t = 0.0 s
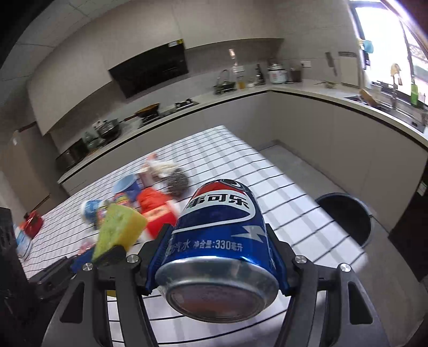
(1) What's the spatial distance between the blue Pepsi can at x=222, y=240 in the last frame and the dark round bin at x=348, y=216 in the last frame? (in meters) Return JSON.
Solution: {"value_m": 0.63}
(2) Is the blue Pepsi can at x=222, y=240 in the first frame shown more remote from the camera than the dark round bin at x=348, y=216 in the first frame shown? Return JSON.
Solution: {"value": false}
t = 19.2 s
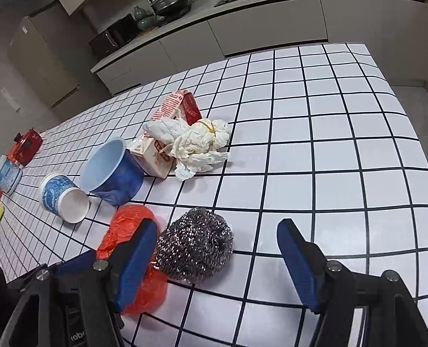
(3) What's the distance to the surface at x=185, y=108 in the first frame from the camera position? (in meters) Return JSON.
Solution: {"value_m": 1.62}
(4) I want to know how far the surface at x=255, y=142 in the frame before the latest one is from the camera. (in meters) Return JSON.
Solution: {"value_m": 2.00}
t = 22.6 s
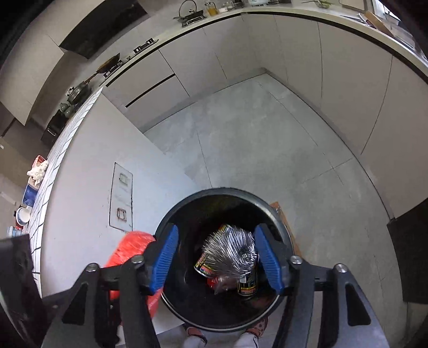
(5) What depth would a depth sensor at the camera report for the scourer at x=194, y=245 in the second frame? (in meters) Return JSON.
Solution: {"value_m": 0.13}
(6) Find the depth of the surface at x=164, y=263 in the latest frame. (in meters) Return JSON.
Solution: {"value_m": 0.08}
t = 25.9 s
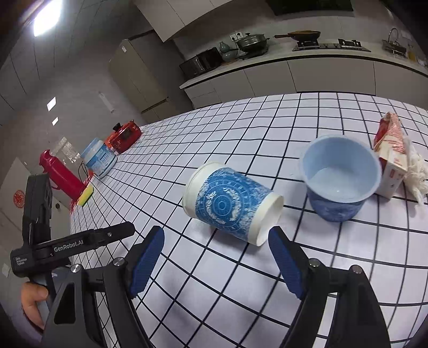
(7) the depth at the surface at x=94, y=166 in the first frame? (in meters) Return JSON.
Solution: {"value_m": 1.56}
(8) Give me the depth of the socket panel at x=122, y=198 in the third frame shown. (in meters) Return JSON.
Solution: {"value_m": 0.39}
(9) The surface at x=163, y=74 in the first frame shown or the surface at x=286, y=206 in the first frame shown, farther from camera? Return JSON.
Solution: {"value": "surface at x=163, y=74 in the first frame shown"}
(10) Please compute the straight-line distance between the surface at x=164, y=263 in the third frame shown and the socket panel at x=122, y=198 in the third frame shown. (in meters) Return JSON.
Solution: {"value_m": 0.37}
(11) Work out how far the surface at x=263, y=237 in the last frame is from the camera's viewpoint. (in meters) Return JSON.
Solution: {"value_m": 0.14}
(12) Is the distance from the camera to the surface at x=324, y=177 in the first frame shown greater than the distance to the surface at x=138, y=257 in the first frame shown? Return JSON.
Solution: {"value": true}
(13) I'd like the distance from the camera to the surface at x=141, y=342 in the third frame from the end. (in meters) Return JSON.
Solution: {"value_m": 0.14}
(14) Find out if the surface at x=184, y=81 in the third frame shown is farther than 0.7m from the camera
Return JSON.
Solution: {"value": true}
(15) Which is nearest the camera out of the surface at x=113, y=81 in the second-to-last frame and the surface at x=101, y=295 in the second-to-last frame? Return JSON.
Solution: {"value": "surface at x=101, y=295 in the second-to-last frame"}
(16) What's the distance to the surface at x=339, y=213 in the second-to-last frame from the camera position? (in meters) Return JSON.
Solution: {"value_m": 0.71}
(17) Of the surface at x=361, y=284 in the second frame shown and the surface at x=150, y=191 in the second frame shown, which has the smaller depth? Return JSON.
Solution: {"value": "surface at x=361, y=284 in the second frame shown"}
